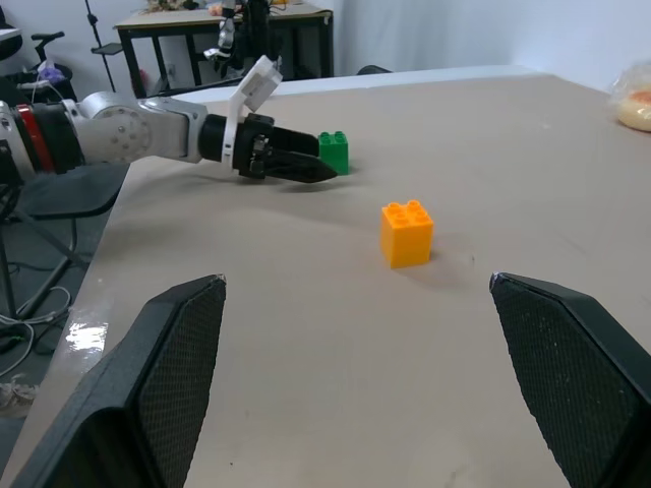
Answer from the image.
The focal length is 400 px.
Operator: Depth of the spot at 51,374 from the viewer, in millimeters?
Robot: 235 millimetres
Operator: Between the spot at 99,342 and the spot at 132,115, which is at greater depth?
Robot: the spot at 132,115
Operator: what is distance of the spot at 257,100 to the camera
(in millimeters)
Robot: 412 millimetres
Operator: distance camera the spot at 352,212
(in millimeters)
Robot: 375 millimetres
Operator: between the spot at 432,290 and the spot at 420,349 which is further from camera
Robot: the spot at 432,290
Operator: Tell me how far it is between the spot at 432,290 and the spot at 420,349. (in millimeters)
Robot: 56 millimetres
